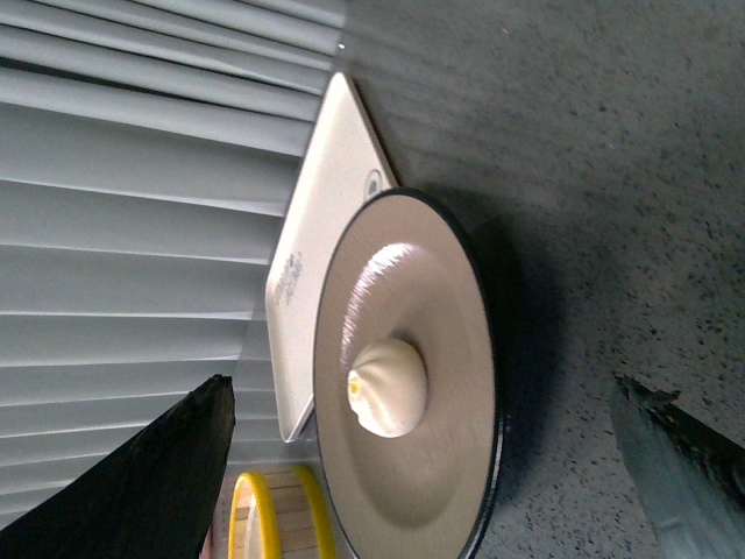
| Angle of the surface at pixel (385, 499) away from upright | 60° |
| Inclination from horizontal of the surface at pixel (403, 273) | 24° |
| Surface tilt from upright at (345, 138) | 86° |
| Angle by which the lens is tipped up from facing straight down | 65° |
